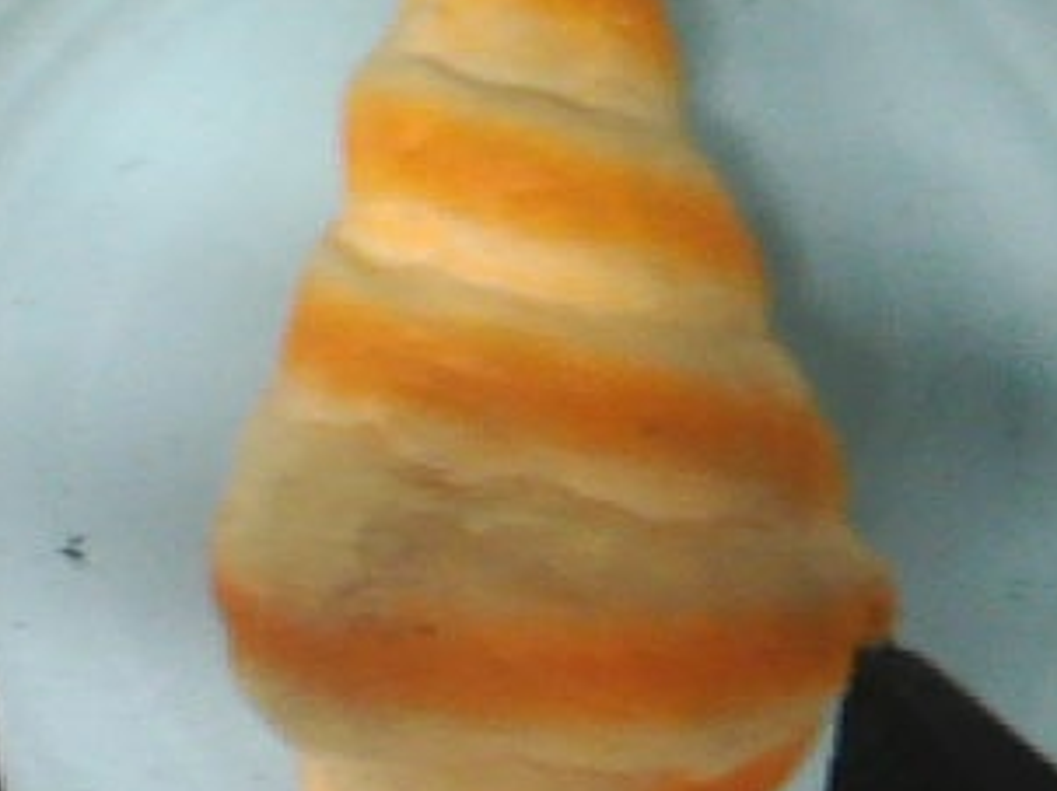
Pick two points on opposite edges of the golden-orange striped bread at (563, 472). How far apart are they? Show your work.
Actual span ≈ 7.4 cm
Edge pixels: (223, 606), (803, 379)
Span in the image = √((803 - 223)² + (606 - 379)²) = 623 px
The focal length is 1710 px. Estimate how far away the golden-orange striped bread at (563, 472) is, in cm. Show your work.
Distance from the camera = focal length · actual span / span in the image = 1710 · 7.4 / 623 = 20.3 cm
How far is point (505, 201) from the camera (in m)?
0.20
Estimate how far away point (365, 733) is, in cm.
19.2
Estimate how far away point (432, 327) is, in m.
0.20
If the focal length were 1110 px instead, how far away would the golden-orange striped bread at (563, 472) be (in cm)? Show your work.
Distance from the camera = focal length · actual span / span in the image = 1110 · 7.4 / 623 = 13.2 cm
